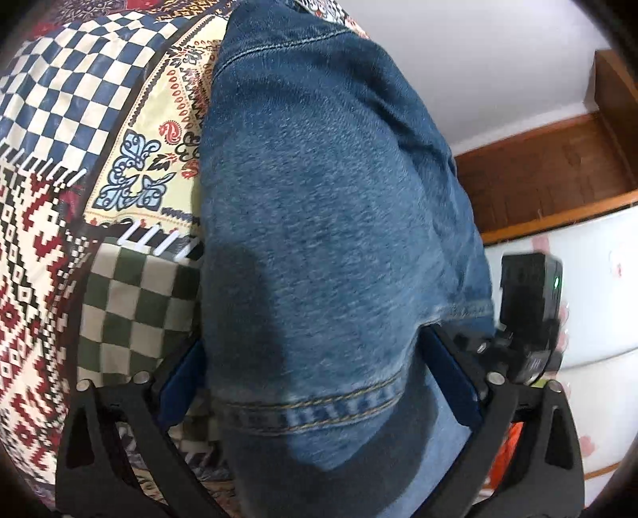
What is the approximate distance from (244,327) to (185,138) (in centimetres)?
10.3

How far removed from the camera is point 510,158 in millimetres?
1446

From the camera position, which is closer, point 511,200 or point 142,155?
point 142,155

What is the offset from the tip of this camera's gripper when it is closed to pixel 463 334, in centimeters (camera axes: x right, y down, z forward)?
(9.6, 1.8, 0.8)

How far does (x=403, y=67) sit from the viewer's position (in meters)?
1.087

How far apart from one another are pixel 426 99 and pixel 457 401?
185.3 centimetres

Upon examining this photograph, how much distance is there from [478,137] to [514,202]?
692mm

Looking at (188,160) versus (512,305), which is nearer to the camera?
(188,160)

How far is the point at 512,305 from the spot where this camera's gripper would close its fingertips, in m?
0.220

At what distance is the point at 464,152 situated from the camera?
1797 millimetres

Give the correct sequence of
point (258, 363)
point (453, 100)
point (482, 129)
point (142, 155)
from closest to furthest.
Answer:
1. point (258, 363)
2. point (142, 155)
3. point (453, 100)
4. point (482, 129)

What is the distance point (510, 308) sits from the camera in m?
0.203

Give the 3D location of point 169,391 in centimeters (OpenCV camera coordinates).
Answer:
(-5.0, 4.5, 6.1)

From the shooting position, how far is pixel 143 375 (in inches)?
2.40

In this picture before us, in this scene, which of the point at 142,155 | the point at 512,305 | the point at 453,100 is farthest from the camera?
the point at 453,100

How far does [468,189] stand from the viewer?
1735 mm

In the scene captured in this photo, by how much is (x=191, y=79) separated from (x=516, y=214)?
2034 mm

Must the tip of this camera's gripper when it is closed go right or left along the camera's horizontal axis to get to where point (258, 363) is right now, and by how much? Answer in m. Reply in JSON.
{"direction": "left", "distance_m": 0.020}

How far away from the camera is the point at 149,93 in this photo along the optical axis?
0.290 feet

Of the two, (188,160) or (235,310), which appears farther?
(188,160)

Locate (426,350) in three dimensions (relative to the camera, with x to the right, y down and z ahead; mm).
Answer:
(48, 43, 98)

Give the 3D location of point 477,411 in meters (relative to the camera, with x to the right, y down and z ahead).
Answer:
(0.051, 0.050, 0.055)

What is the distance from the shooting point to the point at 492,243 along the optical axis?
42.55 inches

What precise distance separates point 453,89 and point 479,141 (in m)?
0.701

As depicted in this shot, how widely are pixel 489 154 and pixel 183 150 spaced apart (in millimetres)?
2294

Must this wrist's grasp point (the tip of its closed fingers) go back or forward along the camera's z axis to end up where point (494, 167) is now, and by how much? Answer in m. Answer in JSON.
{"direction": "forward", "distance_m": 1.431}

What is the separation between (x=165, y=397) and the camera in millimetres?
57
